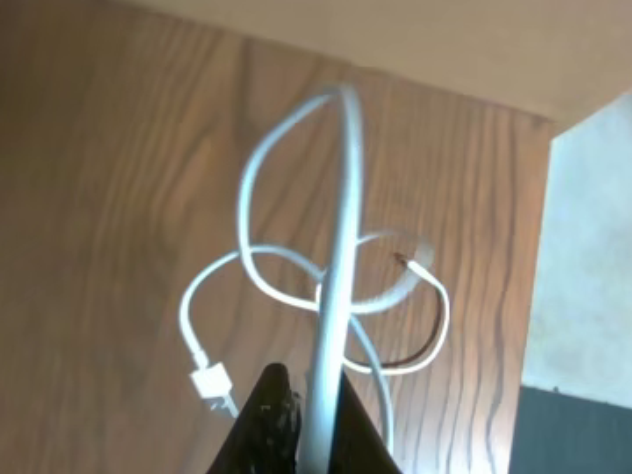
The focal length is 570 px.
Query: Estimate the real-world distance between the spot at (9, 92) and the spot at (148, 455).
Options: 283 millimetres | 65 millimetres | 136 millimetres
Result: 283 millimetres
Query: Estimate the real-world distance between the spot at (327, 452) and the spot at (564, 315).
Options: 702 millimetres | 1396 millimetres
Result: 1396 millimetres
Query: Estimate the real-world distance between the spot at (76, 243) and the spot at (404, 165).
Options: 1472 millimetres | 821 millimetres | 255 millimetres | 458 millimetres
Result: 255 millimetres
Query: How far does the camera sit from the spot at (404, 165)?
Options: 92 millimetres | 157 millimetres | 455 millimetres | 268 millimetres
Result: 455 millimetres
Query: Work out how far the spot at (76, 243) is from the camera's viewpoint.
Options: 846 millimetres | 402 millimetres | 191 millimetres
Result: 402 millimetres
